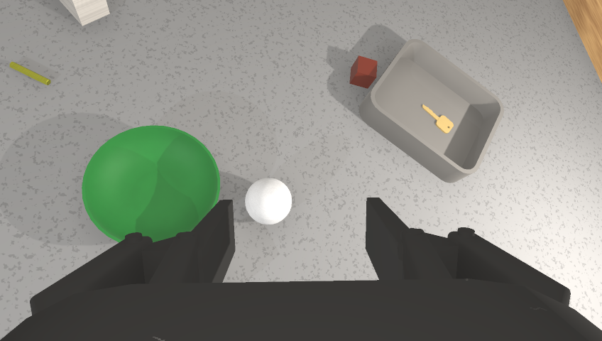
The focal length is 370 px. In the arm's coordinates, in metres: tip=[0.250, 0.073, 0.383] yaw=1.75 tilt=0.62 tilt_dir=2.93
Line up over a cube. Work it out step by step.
Cube: at (363, 72)
Going straight down, the gripper lands at: (232, 281)
Offset right in the image ≈ 0.177 m
Offset up in the image ≈ 0.300 m
Image right, in the arm's axes = (cos(yaw), sin(yaw)) = (cos(1.75), sin(1.75)) = (-0.178, 0.984)
Image up, in the arm's axes = (-sin(yaw), cos(yaw)) = (-0.984, -0.178)
Move = offset right × image right + offset up × image up = 0.177 × (-0.178, 0.984) + 0.300 × (-0.984, -0.178) = (-0.327, 0.121) m
Goal = tip + move = (0.250, 0.073) + (-0.327, 0.121) = (-0.077, 0.194) m
Distance to move = √((-0.327)² + 0.121²) = 0.349 m
Lined up to begin with (within 0.02 m)? 0.349 ≥ 0.02, so no
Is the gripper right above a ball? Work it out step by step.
Ball: at (268, 201)
Going straight down, the gripper lands at: (232, 281)
Offset right in the image ≈ 0.031 m
Offset up in the image ≈ 0.083 m
Image right, in the arm's axes = (cos(yaw), sin(yaw)) = (cos(1.75), sin(1.75)) = (-0.178, 0.984)
Image up, in the arm's axes = (-sin(yaw), cos(yaw)) = (-0.984, -0.178)
Move = offset right × image right + offset up × image up = 0.031 × (-0.178, 0.984) + 0.083 × (-0.984, -0.178) = (-0.087, 0.016) m
Goal = tip + move = (0.250, 0.073) + (-0.087, 0.016) = (0.163, 0.089) m
Distance to move = √((-0.087)² + 0.016²) = 0.088 m
Lined up (within 0.02 m)? 0.088 ≥ 0.02, so no
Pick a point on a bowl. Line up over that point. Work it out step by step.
Bowl: at (150, 183)
Going straight down, the gripper lands at: (232, 281)
Offset right in the image ≈ -0.104 m
Offset up in the image ≈ 0.111 m
Image right, in the arm's axes = (cos(yaw), sin(yaw)) = (cos(1.75), sin(1.75)) = (-0.178, 0.984)
Image up, in the arm's axes = (-sin(yaw), cos(yaw)) = (-0.984, -0.178)
Move = offset right × image right + offset up × image up = -0.104 × (-0.178, 0.984) + 0.111 × (-0.984, -0.178) = (-0.091, -0.122) m
Goal = tip + move = (0.250, 0.073) + (-0.091, -0.122) = (0.159, -0.049) m
Distance to move = √((-0.091)² + (-0.122)²) = 0.152 m
Lined up to begin with (within 0.02 m)? 0.152 ≥ 0.02, so no
